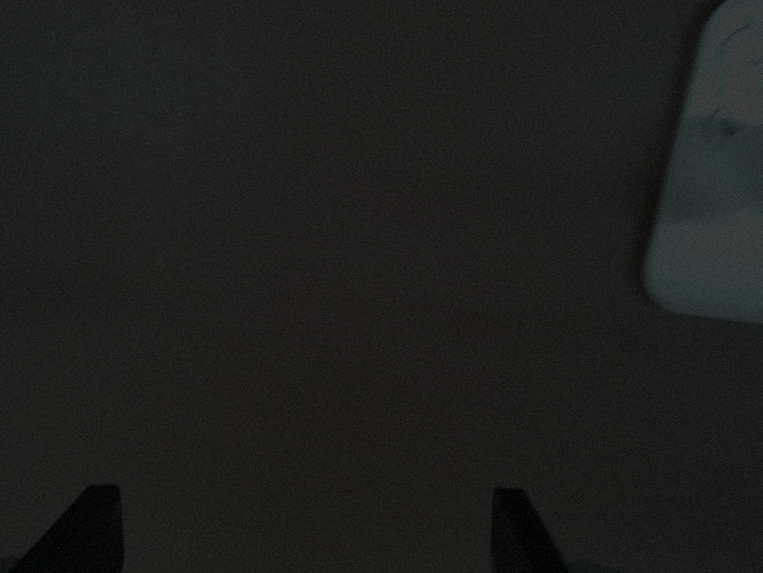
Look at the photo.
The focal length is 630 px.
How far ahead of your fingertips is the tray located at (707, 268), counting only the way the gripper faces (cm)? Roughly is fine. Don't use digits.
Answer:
twenty-nine centimetres
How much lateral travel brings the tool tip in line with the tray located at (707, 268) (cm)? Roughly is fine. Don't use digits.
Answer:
right: twenty-seven centimetres
